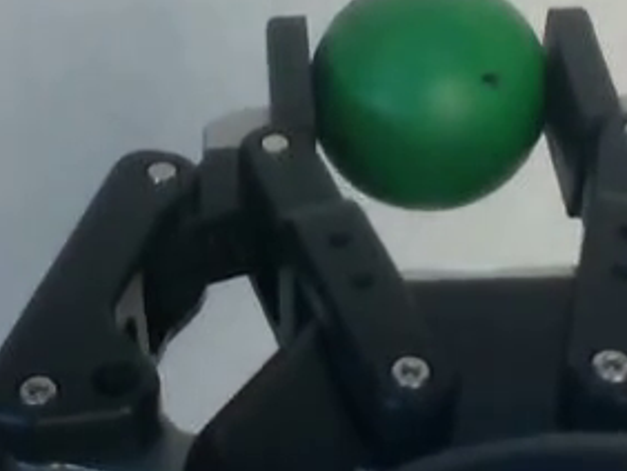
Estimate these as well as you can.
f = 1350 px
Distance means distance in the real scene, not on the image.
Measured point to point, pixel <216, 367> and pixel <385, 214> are 9 centimeters apart.
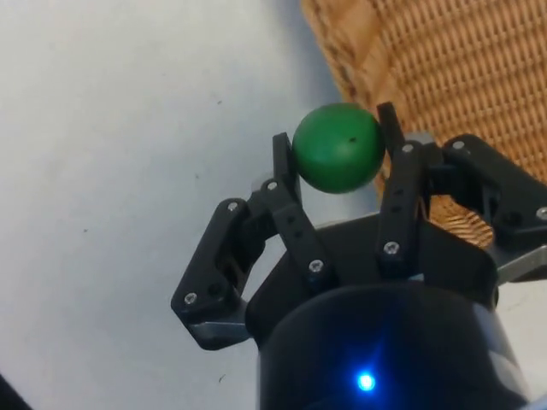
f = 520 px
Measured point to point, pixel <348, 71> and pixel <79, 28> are 18 centimeters apart.
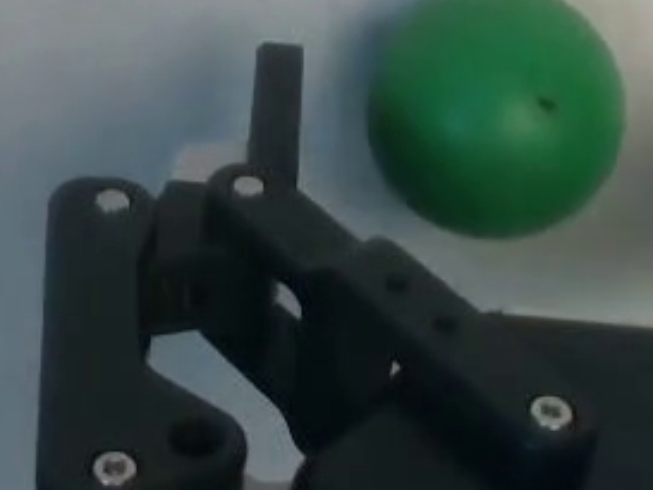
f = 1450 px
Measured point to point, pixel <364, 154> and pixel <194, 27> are 4 centimeters apart.
